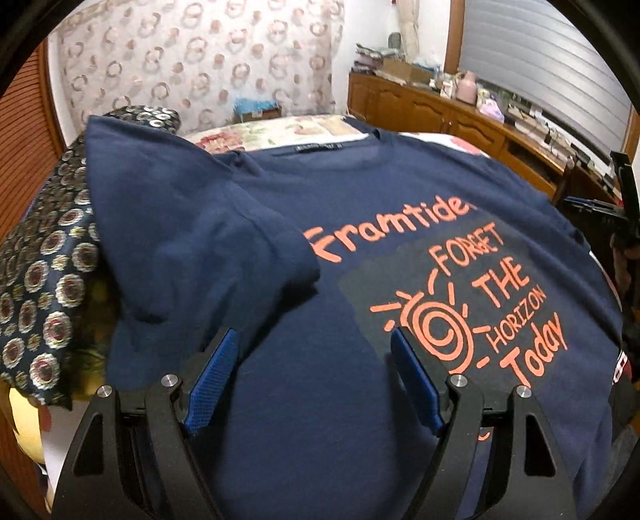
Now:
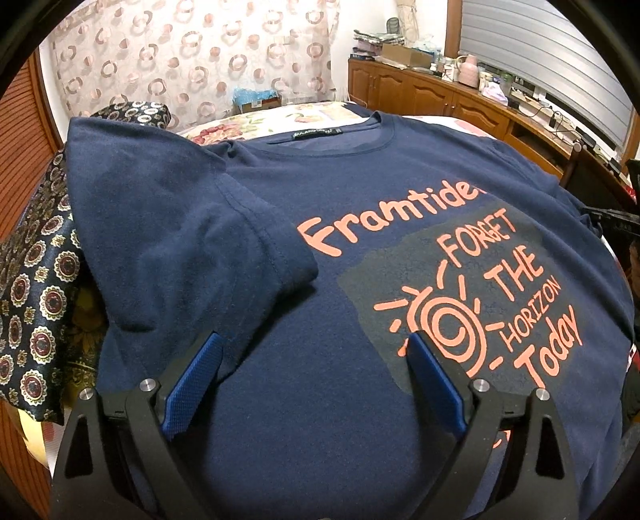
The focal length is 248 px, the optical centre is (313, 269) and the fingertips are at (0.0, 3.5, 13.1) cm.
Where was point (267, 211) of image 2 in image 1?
[275, 220]
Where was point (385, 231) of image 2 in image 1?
[381, 241]
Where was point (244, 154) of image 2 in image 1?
[250, 164]
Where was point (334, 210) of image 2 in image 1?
[335, 221]
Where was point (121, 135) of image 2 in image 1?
[137, 137]
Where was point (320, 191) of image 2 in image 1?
[321, 202]
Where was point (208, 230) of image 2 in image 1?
[219, 233]
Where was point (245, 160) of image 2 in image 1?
[251, 170]
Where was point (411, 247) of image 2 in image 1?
[404, 257]
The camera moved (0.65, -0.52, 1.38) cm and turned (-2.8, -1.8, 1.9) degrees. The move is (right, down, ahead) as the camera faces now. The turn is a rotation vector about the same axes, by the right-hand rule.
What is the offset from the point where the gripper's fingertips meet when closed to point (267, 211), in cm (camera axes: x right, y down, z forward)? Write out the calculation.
Same point in image 1: (275, 220)
Lens distortion: small
Without the rotation = (275, 220) rotated by (2.8, 1.8, -1.9) degrees = (281, 209)
Disparity in x = 281 - 267 = 14 px
Pixels from centre = 281 - 313 = -32 px
Depth = (focal length × move right - pixels from centre × move ahead) / disparity = (248 × 0.65 - (-32) × 1.38) / 14 = (161.2 - (-44.16)) / 14 = 205.36 / 14 = 14.7 cm
Right of the camera = (x - centre x) × depth / focal length = (267 - 313) × 14.7 / 248 = -2.7 cm
Down from the camera = (y - centre y) × depth / focal length = (211 - 269) × 14.7 / 248 = -3.4 cm
From the fingertips = (right, down, depth) - fingertips = (-2.7, -3.4, 14.7) - (0.0, 3.5, 13.1) = (-2.7, -6.9, 1.6) cm
Between the fingers? no
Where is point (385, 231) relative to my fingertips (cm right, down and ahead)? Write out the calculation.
Same point in image 1: (381, 241)
Lens distortion: small
Without the rotation = (381, 241) rotated by (2.8, 1.8, -1.9) degrees = (389, 226)
Disparity in y = 226 - 231 = -5 px, too small to triangulate
Depth ≈ 16.2 cm
Right of the camera ≈ 4.8 cm
Down from the camera ≈ -2.6 cm
From the fingertips = (right, down, depth) - fingertips = (4.8, -2.6, 16.2) - (0.0, 3.5, 13.1) = (4.8, -6.1, 3.1) cm
Between the fingers? no
